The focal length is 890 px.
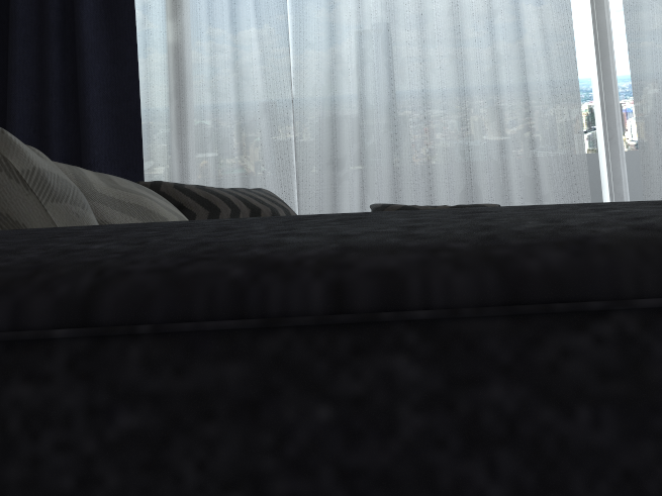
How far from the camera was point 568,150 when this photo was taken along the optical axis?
3378mm

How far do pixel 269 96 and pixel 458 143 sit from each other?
0.76 meters

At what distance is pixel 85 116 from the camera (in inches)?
136

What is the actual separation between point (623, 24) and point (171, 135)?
188 cm

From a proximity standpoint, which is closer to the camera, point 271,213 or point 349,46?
point 271,213

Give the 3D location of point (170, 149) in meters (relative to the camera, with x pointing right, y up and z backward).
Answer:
(-0.65, 0.40, -3.56)

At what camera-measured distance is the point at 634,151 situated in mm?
3523

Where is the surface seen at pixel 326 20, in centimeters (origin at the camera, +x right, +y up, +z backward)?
(-2, 89, -344)

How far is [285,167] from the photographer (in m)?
3.48

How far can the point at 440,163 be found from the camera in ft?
11.3

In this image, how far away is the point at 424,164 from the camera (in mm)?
3423

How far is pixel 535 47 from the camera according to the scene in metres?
3.42

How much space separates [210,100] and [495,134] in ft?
3.70

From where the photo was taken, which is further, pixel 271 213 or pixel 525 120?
pixel 525 120

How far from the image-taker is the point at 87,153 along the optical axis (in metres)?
3.46

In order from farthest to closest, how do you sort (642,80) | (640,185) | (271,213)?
(640,185)
(642,80)
(271,213)

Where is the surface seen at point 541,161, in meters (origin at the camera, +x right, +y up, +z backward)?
(0.80, 0.33, -3.37)

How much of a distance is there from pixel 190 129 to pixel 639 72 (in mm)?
1735

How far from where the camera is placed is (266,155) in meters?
3.51

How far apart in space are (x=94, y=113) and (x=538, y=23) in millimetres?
1768

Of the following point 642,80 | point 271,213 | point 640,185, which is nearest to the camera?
point 271,213

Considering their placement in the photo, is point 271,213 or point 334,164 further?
point 334,164

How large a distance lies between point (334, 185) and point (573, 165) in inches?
35.9
